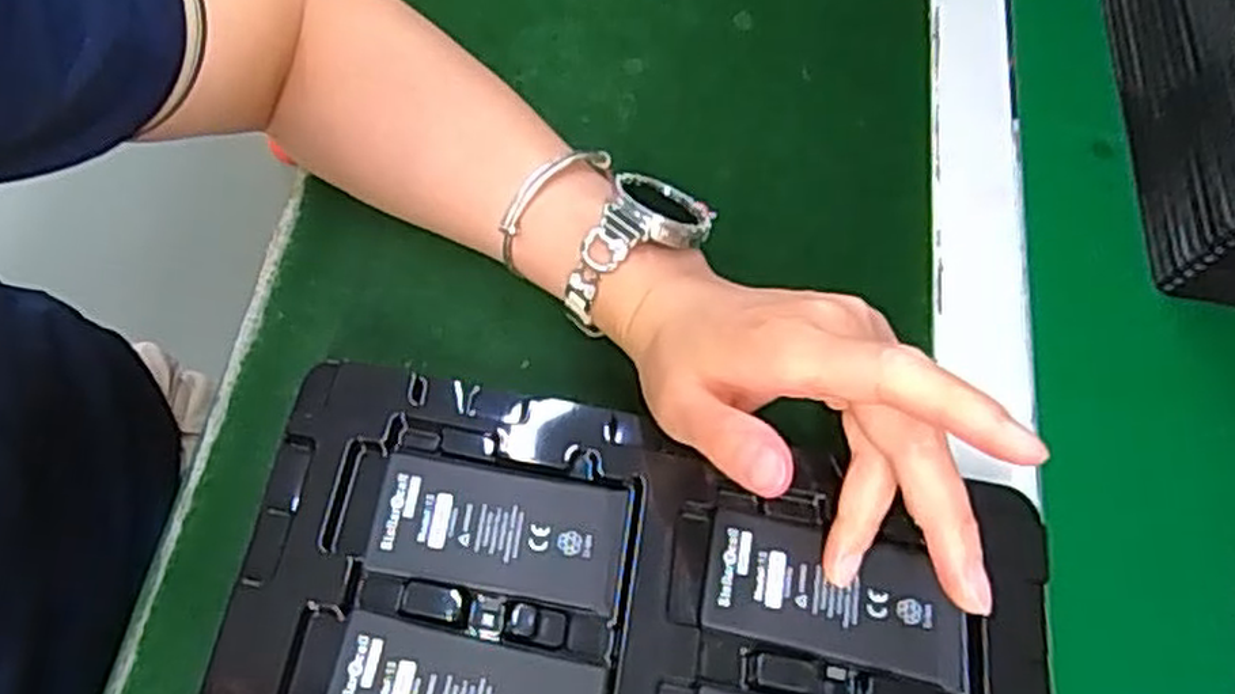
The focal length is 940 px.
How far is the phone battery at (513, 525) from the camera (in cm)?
33.4
